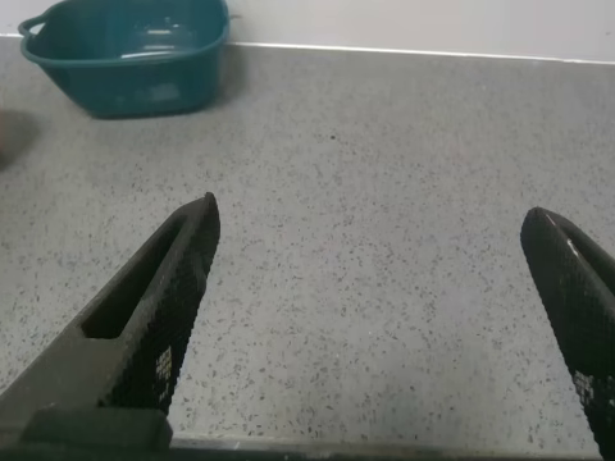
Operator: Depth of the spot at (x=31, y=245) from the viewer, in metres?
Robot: Roughly 0.35 metres from the viewpoint.
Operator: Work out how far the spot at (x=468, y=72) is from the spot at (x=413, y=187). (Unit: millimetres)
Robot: Straight line: 272 millimetres.
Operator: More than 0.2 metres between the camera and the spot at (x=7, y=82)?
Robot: yes
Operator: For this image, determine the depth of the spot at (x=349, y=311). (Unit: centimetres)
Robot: Maybe 30 centimetres.
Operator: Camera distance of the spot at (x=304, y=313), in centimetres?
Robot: The depth is 30 centimetres.
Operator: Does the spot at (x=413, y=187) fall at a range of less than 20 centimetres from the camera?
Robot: no
